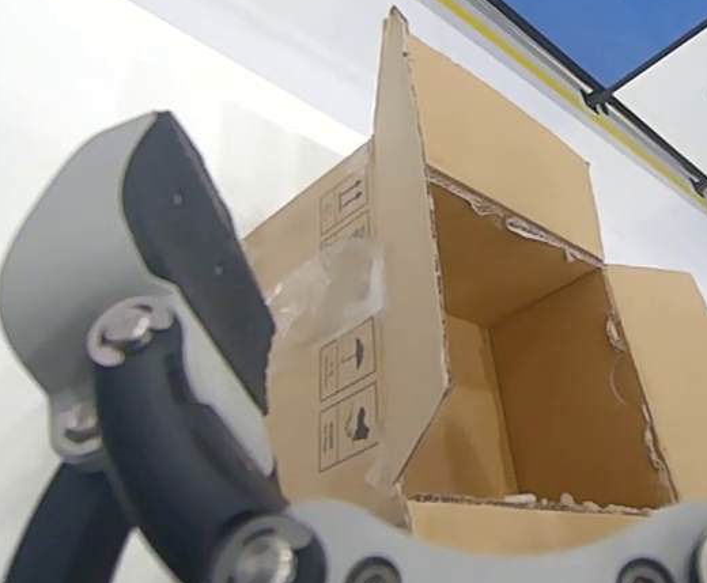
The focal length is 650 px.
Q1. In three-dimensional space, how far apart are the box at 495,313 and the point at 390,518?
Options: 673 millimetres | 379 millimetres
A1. 379 millimetres

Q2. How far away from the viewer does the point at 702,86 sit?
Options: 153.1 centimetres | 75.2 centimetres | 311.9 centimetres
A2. 311.9 centimetres

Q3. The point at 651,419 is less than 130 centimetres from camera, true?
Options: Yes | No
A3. Yes

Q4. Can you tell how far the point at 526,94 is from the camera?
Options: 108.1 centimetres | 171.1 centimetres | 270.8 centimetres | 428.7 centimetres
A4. 270.8 centimetres

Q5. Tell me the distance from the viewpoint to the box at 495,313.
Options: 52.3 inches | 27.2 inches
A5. 27.2 inches

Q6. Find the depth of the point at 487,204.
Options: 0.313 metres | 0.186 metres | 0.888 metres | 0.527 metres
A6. 0.527 metres

